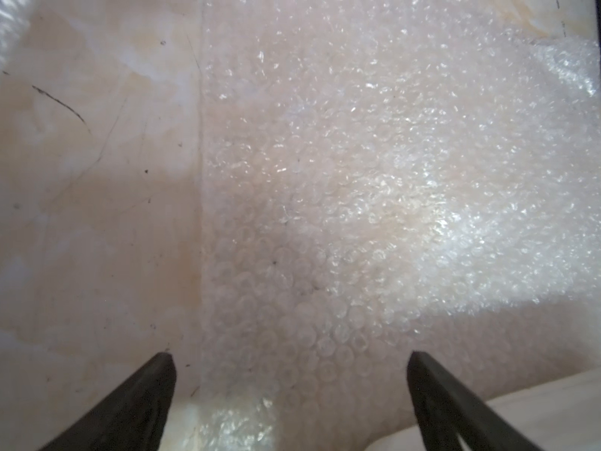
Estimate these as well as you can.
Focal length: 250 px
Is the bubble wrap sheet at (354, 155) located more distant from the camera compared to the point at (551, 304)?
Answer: no
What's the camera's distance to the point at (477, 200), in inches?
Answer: about 6.6in
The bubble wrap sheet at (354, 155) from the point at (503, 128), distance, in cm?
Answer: about 12.2cm
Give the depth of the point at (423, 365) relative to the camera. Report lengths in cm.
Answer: about 8.8cm
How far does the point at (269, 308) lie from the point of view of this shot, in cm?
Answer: about 12.2cm
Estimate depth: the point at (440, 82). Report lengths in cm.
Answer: about 16.6cm
